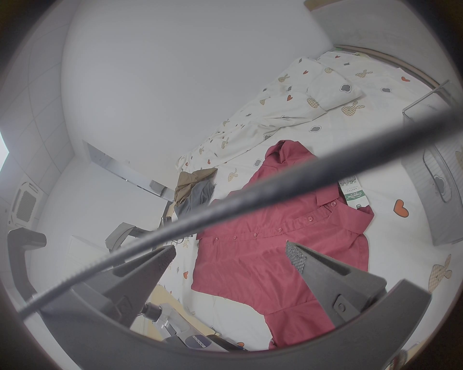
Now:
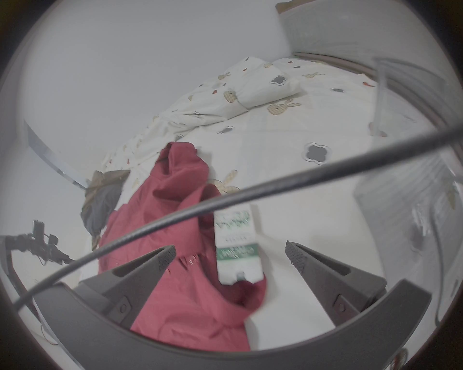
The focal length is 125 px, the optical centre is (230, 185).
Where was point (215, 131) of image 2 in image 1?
[307, 130]
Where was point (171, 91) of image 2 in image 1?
[236, 97]
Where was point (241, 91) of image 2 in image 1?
[318, 98]
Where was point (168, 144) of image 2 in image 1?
[280, 141]
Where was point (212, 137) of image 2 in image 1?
[306, 134]
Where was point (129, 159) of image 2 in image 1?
[209, 160]
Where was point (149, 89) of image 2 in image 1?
[216, 98]
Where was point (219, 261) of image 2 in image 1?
[347, 203]
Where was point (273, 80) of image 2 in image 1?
[342, 88]
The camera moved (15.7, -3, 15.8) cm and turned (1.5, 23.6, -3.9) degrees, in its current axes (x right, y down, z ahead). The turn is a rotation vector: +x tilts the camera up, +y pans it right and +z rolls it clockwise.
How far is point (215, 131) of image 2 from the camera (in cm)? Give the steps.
Same point in image 1: (307, 130)
Lens distortion: too large to triangulate
Depth ≈ 34.4 cm
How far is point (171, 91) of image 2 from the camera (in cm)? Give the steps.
Same point in image 1: (236, 97)
Lens distortion: too large to triangulate
Depth ≈ 71.2 cm
